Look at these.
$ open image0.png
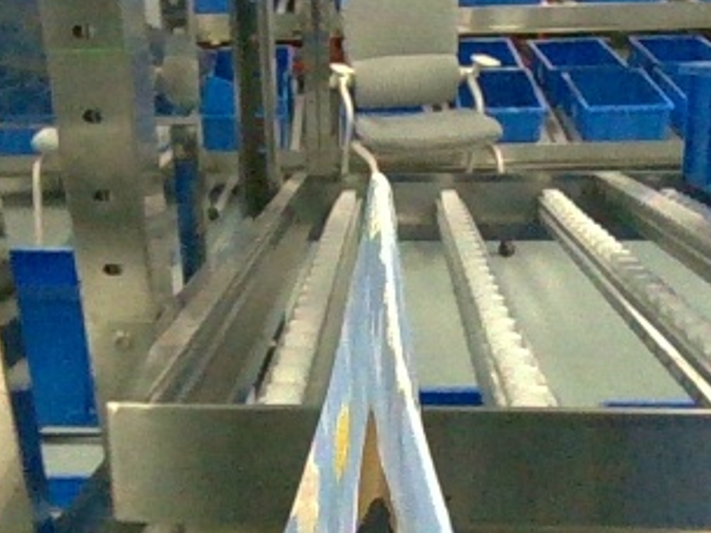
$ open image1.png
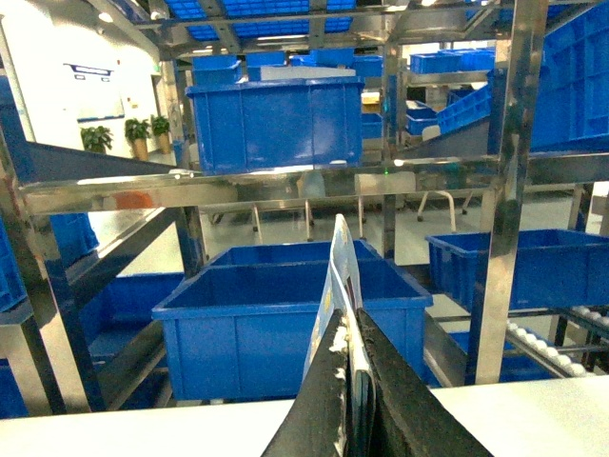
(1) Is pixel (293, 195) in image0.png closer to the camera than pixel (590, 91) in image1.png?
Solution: No
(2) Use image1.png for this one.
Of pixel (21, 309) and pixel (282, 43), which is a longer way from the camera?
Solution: pixel (282, 43)
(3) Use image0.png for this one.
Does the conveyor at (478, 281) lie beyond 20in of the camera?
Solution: Yes
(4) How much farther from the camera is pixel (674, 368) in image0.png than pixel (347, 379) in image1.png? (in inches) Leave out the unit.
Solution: 25.7
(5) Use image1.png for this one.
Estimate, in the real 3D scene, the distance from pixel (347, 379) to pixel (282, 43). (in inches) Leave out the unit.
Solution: 44.8
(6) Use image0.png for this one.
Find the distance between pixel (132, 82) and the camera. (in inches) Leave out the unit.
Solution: 22.3
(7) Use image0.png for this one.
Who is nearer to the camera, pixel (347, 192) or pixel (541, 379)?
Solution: pixel (541, 379)
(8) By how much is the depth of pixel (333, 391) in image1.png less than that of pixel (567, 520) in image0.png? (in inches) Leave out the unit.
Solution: 17.2
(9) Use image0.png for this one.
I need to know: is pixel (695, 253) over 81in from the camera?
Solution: No
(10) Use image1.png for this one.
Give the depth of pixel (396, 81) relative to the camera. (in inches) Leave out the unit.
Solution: 42.8
